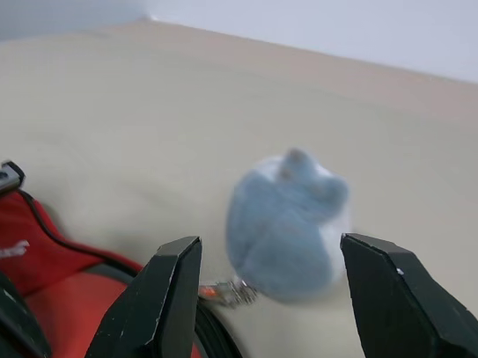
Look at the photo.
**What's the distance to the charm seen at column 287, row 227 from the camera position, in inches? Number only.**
6.7

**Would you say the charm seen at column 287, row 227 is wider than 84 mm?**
no

